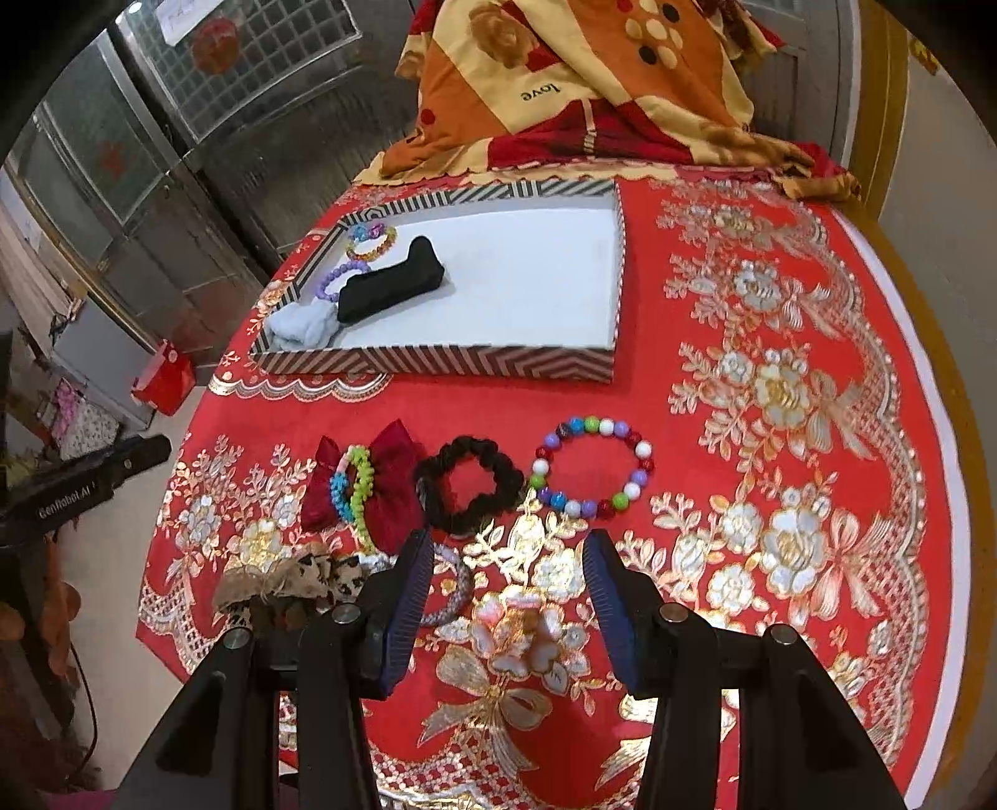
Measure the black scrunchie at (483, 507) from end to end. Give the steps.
True span: about 5.9 cm
Edges: (424, 511), (508, 457)
Span in pixels = sqrt((508 - 424)^2 + (511 - 457)^2) = 100 px
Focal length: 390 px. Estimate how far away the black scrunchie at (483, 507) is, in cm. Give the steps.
Depth = focal length * true span / span in pixels = 390 * 5.9 / 100 = 23.0 cm
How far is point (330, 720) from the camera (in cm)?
4.7
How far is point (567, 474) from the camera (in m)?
0.226
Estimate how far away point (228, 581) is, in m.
0.214
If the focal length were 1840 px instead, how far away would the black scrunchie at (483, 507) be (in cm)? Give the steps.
Depth = focal length * true span / span in pixels = 1840 * 5.9 / 100 = 108.6 cm
